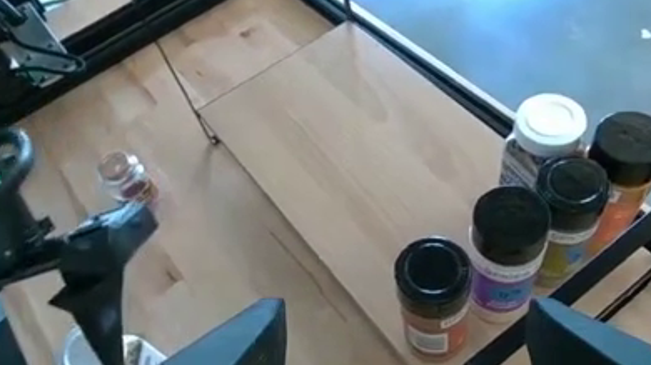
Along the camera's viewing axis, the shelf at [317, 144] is 52 centimetres out.
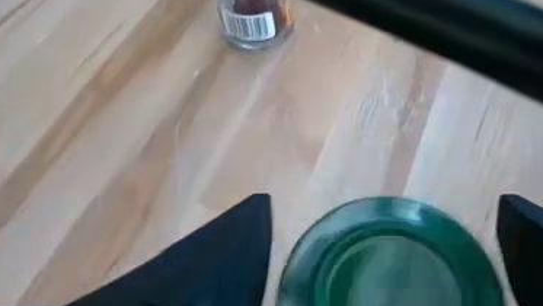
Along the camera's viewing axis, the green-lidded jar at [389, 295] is 9 centimetres out.
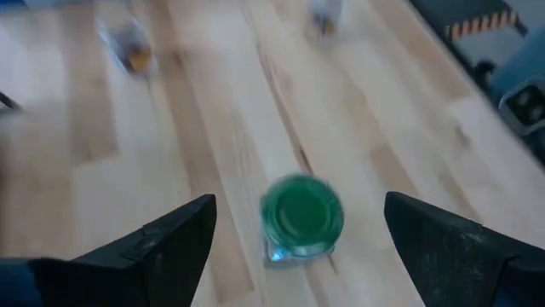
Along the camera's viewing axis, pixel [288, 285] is 23 centimetres out.
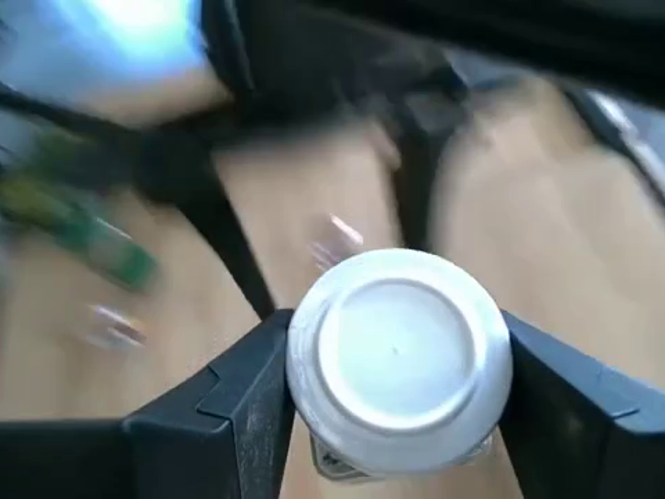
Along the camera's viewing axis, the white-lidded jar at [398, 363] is 8 centimetres out.
